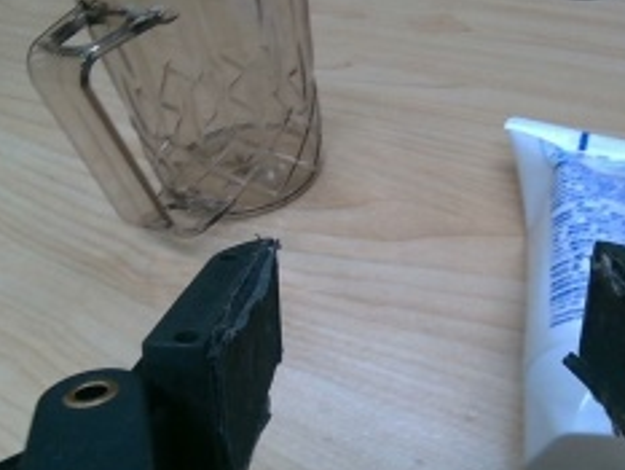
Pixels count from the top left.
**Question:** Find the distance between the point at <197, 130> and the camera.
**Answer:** about 0.210 m

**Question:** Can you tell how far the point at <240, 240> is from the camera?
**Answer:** about 0.230 m

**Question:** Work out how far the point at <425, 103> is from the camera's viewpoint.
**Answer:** about 0.284 m

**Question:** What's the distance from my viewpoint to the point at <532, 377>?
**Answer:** about 0.137 m

